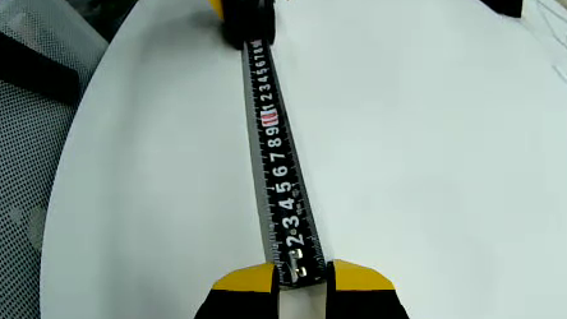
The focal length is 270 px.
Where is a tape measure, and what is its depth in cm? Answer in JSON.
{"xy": [287, 220], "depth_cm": 13.4}
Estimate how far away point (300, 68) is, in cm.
21.9
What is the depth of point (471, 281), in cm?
11.3
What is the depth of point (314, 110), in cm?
19.0
